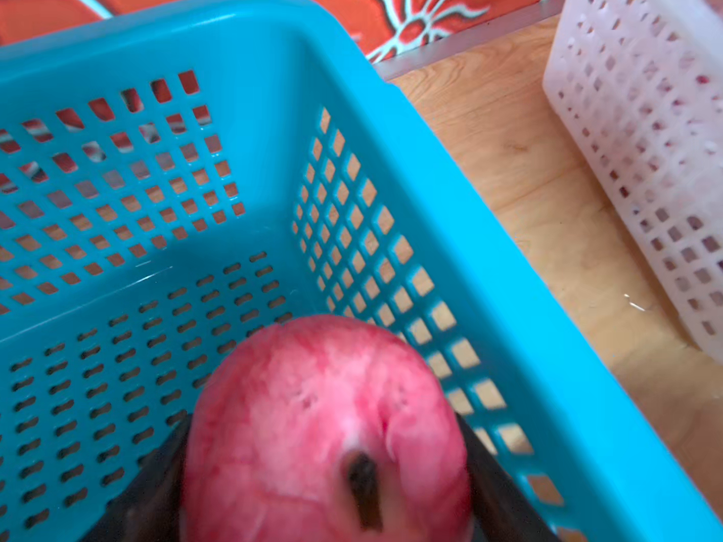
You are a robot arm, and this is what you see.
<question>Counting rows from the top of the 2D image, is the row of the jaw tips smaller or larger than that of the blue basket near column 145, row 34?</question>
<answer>larger</answer>
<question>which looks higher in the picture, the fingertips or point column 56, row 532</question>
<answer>the fingertips</answer>
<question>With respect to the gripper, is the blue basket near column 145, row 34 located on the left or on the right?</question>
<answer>left</answer>
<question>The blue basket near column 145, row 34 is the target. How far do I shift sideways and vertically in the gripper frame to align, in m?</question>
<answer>left 0.058 meters / up 0.092 meters</answer>
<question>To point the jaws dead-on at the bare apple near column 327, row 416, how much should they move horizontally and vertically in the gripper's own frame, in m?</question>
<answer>right 0.000 meters / up 0.031 meters</answer>
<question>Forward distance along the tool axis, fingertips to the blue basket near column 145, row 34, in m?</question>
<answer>around 0.066 meters</answer>
